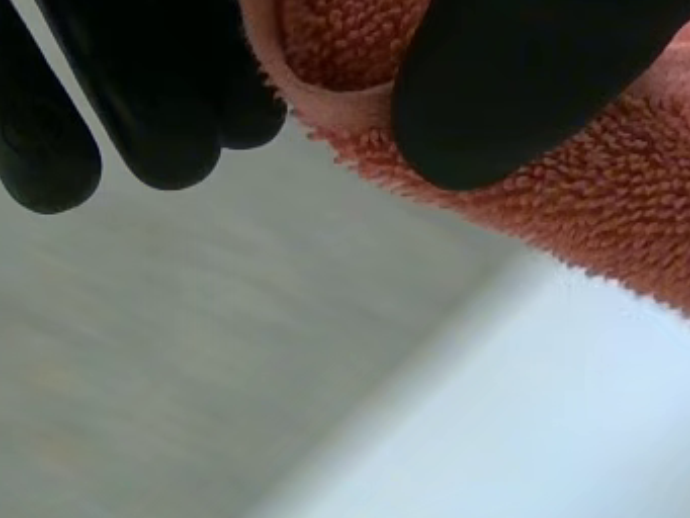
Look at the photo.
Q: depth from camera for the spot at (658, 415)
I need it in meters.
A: 0.413 meters
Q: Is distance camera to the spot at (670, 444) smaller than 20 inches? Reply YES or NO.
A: YES
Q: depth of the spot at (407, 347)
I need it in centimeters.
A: 66.2 centimeters
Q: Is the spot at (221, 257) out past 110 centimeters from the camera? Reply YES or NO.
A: NO
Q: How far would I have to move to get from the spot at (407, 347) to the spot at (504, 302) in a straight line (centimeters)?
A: 8.6 centimeters
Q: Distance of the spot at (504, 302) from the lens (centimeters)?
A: 63.9 centimeters
